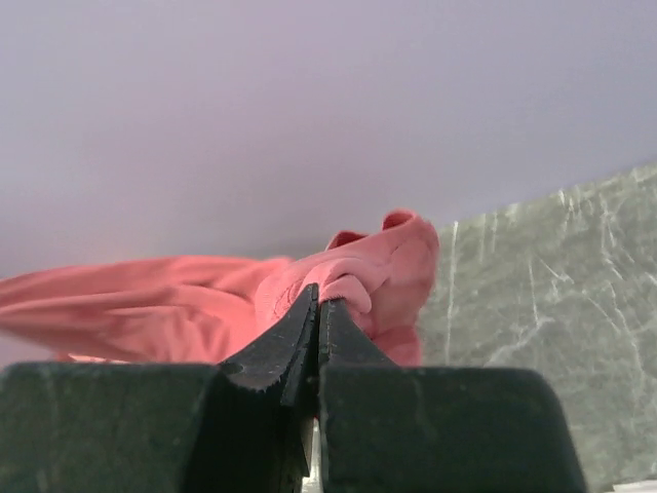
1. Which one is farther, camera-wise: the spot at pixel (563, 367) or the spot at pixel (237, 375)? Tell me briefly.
The spot at pixel (563, 367) is further.
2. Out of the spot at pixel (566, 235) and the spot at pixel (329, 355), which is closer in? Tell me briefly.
The spot at pixel (329, 355), it seems.
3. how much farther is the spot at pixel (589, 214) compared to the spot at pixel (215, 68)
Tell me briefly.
Around 5.9 inches deeper.
